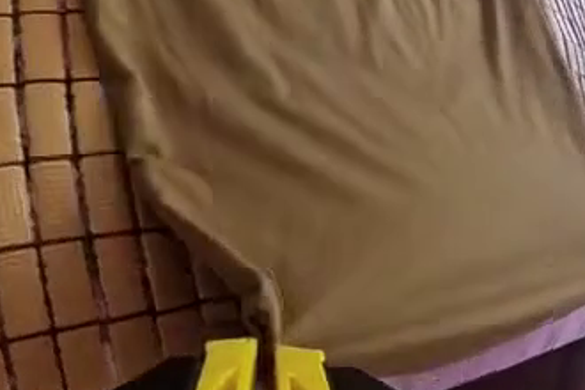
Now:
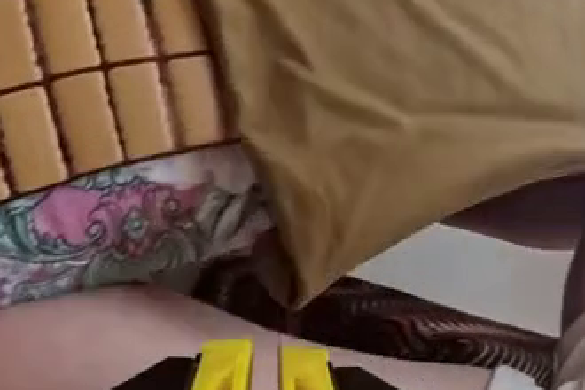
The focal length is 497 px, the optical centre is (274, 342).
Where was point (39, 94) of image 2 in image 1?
out of view
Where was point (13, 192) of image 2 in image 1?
out of view
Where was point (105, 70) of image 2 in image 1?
[53, 330]
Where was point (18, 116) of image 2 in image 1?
out of view
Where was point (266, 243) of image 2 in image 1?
out of view
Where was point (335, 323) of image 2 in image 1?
out of view
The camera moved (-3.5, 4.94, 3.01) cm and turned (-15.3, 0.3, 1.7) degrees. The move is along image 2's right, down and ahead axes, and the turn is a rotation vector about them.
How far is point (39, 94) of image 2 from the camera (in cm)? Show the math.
In image 1: out of view, so can't triangulate
Depth by eye ≈ 16.2 cm
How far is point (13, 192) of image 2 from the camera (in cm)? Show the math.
In image 1: out of view, so can't triangulate
Depth by eye ≈ 16.9 cm
